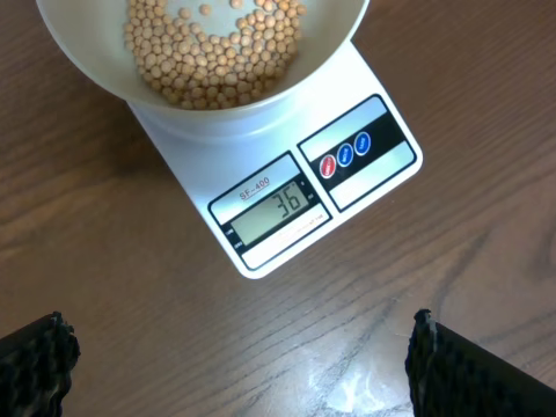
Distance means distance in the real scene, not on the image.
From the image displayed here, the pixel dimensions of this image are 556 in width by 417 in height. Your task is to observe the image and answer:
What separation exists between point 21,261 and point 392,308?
0.876ft

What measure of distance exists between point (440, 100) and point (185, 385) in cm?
27.7

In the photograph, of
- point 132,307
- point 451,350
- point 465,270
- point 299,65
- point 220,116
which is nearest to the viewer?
point 451,350

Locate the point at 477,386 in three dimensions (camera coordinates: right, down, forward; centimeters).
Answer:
(4.0, 3.6, 7.9)

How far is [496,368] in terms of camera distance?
75mm

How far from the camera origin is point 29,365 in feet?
0.256

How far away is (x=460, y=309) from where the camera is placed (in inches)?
11.02

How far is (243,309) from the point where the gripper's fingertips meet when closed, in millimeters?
175

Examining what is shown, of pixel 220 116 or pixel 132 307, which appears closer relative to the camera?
pixel 220 116

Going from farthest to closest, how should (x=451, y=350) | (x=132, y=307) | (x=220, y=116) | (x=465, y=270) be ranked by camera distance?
(x=465, y=270) → (x=132, y=307) → (x=220, y=116) → (x=451, y=350)

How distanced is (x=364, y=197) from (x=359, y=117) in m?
0.054

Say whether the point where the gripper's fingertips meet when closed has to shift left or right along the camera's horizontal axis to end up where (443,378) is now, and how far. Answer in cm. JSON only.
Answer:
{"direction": "right", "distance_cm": 4.8}

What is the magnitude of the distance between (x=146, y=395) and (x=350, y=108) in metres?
0.244

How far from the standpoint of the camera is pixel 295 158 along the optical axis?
0.838 ft

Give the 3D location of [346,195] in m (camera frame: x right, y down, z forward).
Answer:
(0.046, -0.009, 0.262)

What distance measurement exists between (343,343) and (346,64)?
0.194 metres

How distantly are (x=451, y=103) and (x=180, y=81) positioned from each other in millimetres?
199

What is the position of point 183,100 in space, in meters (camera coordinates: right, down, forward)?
(-0.058, -0.067, 0.227)

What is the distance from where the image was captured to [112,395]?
252 mm

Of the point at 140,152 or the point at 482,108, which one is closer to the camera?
the point at 140,152

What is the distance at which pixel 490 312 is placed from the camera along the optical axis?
282mm

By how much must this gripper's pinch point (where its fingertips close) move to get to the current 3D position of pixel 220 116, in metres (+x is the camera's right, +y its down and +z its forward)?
(-0.018, -0.077, 0.080)

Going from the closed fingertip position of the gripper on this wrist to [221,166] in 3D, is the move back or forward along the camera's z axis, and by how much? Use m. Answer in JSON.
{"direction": "forward", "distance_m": 0.153}

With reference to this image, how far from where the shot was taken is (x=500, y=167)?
0.291 m

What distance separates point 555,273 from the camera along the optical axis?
0.289m

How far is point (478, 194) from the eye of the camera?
0.944 feet

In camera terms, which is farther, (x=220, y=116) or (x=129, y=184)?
(x=129, y=184)
